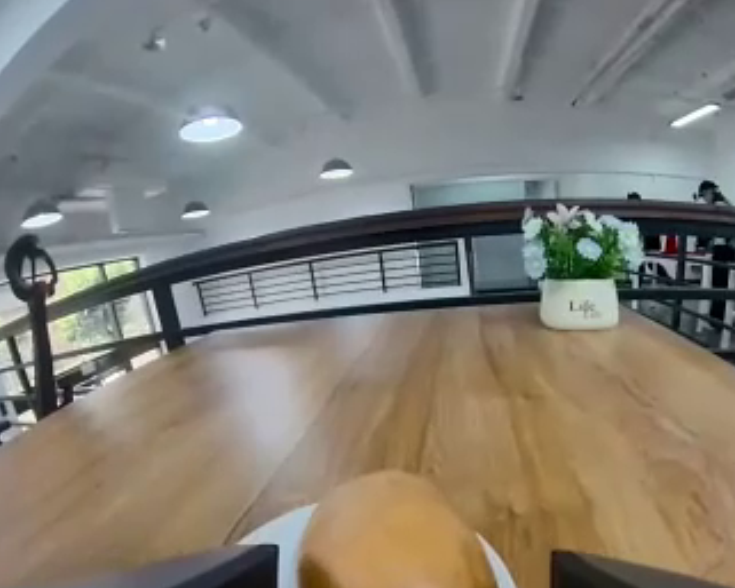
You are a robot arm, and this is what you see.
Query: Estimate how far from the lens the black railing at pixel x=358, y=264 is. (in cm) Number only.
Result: 692.5
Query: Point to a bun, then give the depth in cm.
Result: x=399, y=582, 7.7cm
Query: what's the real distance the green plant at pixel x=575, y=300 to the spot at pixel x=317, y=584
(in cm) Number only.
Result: 51.8
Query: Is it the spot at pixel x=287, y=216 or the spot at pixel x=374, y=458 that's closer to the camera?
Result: spot at pixel x=374, y=458
